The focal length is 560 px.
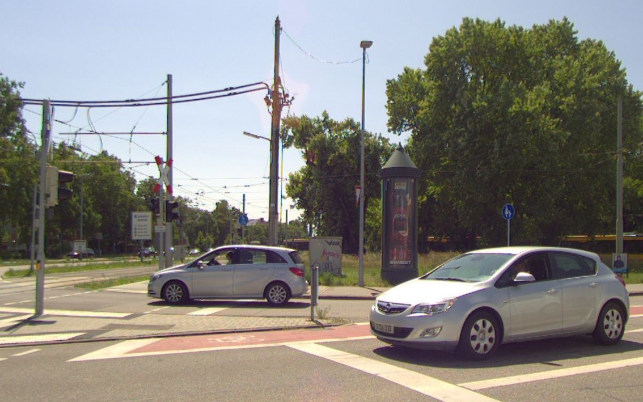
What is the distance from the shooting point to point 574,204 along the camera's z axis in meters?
46.4

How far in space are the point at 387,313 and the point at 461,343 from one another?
105 centimetres

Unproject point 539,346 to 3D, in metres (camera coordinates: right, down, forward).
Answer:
(3.12, 2.00, 7.88)

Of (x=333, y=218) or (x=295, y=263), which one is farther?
(x=333, y=218)

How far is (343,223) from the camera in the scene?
50.7 meters

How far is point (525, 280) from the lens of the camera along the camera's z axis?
7.78 m

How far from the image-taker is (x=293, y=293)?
1440 cm

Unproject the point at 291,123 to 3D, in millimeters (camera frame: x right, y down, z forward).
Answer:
(-2651, -6463, 49503)

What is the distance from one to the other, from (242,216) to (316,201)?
61.6 feet

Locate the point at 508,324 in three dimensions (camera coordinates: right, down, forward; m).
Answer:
(2.54, 1.60, 7.49)

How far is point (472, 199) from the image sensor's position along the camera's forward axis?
42.3 m

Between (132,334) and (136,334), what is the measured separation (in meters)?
0.07

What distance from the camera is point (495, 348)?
25.6ft

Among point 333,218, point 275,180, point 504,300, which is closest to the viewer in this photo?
point 504,300

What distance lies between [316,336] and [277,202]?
51.0ft

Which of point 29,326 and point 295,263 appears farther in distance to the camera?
point 295,263

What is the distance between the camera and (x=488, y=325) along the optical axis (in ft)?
24.0

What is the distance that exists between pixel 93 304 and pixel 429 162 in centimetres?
3615

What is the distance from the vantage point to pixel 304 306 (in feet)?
43.7

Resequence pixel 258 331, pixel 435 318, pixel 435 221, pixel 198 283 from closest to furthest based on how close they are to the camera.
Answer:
pixel 435 318 → pixel 258 331 → pixel 198 283 → pixel 435 221

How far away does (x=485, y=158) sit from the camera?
127 ft

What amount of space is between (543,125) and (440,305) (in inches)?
1259

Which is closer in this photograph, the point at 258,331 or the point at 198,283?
the point at 258,331
